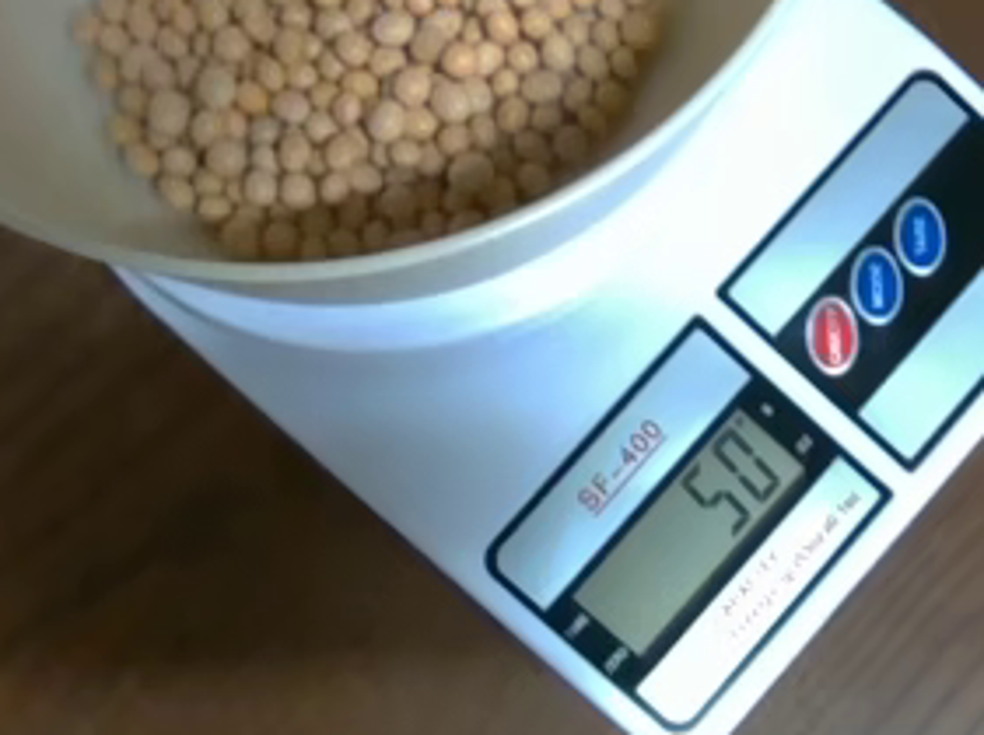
Express, in the camera's frame, the shift needed to bring the white scale at pixel x=656, y=463 to the location of the display at pixel x=740, y=477: left/right, up/down, forward/back.
0.7 inches right / 0.1 inches down / 0.1 inches forward.
Can you tell me if the display is narrow enough for a gripper that opens to 2 inches?
1. Yes 2. No
1.
